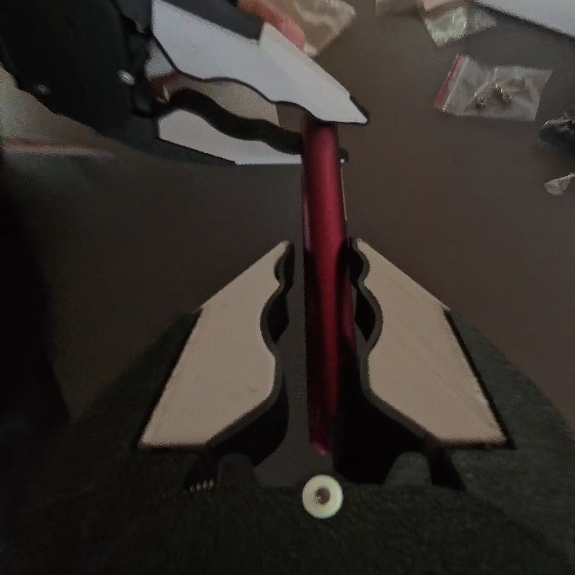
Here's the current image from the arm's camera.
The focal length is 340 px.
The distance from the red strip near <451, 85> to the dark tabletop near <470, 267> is twelve centimetres.
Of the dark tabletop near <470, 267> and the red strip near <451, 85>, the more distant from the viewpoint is the red strip.
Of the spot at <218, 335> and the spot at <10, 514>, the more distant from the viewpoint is the spot at <10, 514>.
